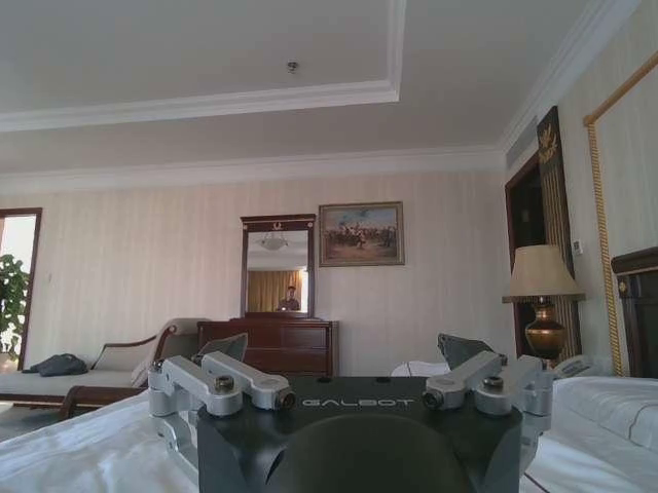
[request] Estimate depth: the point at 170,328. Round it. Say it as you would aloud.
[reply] Ten feet
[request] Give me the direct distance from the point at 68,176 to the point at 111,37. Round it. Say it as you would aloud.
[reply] Eight feet
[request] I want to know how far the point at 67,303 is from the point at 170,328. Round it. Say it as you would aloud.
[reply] Six feet
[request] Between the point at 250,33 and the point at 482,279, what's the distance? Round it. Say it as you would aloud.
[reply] Nine feet
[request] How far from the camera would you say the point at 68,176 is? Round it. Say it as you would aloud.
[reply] Fourteen feet
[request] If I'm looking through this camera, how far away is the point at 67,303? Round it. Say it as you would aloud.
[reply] Thirteen feet
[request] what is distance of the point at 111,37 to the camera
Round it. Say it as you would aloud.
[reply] Eight feet
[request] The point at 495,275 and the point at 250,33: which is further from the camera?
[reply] The point at 495,275
